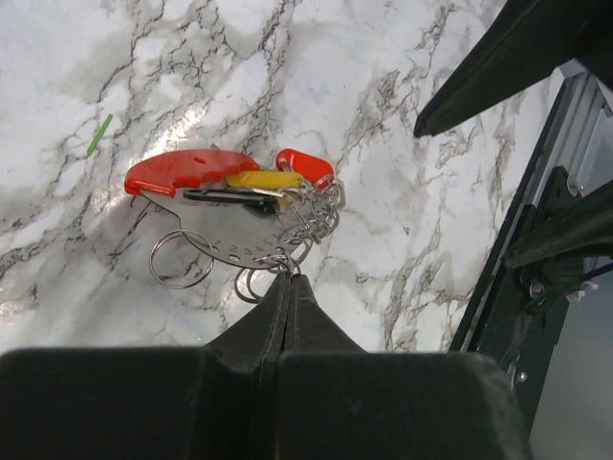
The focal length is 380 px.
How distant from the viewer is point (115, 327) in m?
0.209

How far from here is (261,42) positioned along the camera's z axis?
0.283m

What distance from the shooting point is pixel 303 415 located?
0.099ft

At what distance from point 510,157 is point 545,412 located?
29.8 cm

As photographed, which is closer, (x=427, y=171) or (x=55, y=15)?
(x=55, y=15)

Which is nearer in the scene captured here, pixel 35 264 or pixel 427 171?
pixel 35 264

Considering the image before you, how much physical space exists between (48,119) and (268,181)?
12.5 cm

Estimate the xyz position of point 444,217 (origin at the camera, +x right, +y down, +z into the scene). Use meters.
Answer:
(0.136, -0.012, 0.371)

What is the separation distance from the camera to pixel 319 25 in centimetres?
31.5

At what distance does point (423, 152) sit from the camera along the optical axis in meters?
0.366

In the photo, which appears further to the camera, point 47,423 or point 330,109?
point 330,109

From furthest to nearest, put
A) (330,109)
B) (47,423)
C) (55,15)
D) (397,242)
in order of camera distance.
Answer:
(397,242), (330,109), (55,15), (47,423)

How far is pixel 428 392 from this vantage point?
0.031 m

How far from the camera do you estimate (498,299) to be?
1.328ft

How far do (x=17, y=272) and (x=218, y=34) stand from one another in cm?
19.6

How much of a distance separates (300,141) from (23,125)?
0.565ft

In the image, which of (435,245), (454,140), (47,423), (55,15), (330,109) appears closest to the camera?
(47,423)

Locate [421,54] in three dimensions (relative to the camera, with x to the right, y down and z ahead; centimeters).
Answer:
(11.7, -17.9, 38.2)

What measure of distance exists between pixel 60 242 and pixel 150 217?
0.159 ft

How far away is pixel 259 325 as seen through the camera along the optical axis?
0.303 feet

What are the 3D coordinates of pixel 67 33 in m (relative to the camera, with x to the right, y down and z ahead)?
(-0.136, -0.112, 0.215)

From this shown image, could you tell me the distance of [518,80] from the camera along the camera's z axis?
145 mm

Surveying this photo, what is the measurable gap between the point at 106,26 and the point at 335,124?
0.561ft
